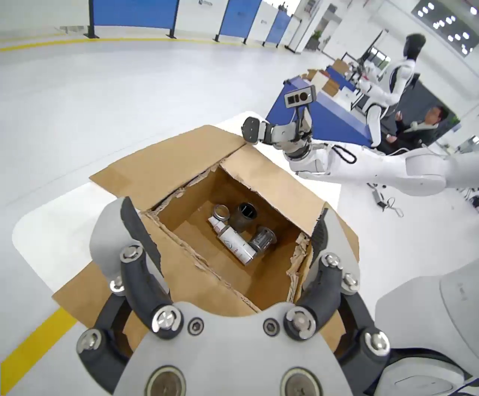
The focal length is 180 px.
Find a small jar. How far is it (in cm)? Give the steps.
Location: (264, 238)
Endpoints: (256, 232), (268, 247)
Size in pixels = sqrt((268 - 256)**2 + (247 - 232)**2) = 19 px
Real size ~ 4.5 cm
Distance from the camera = focal length * real size / size in pixels = 180 * 4.5 / 19 = 42.6 cm
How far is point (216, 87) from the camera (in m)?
2.482
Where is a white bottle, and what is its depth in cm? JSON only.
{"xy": [234, 242], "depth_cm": 40.6}
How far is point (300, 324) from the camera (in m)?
0.067
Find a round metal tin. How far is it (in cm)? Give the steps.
Location: (220, 214)
Endpoints: (213, 206), (229, 218)
Size in pixels = sqrt((229 - 213)**2 + (218 - 206)**2) = 20 px
Real size ~ 4.9 cm
Distance from the camera = focal length * real size / size in pixels = 180 * 4.9 / 20 = 44.1 cm
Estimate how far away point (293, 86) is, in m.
1.024
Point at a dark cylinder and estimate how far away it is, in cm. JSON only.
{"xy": [244, 216], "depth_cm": 40.4}
